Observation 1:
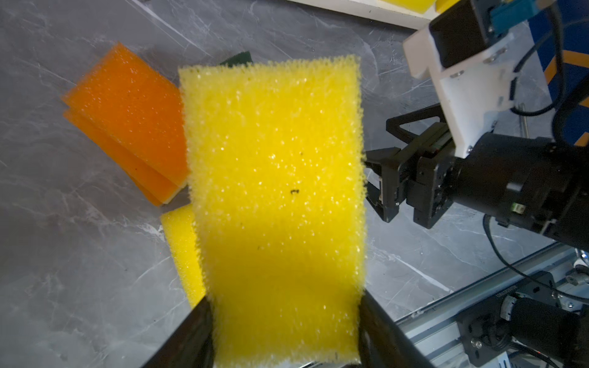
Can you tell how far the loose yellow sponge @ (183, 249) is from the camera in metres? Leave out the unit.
0.21
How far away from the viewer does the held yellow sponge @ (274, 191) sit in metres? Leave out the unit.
0.08
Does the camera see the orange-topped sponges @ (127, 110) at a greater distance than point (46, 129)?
No.
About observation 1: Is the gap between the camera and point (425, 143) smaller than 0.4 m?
Yes.
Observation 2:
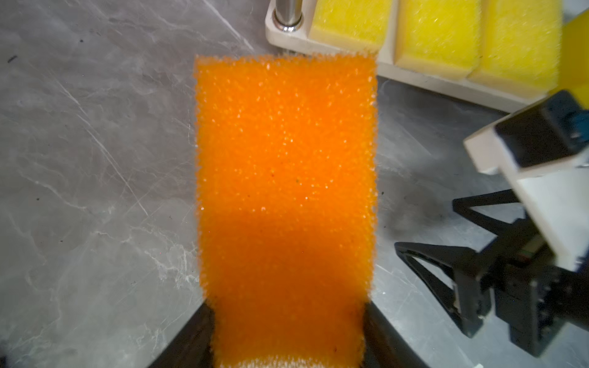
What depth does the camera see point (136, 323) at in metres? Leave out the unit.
0.21
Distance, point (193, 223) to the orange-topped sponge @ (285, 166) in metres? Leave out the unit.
0.20
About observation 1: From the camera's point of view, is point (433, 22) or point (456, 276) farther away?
point (456, 276)
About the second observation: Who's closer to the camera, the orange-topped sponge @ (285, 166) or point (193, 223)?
orange-topped sponge @ (285, 166)
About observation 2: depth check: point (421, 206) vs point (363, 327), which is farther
point (421, 206)
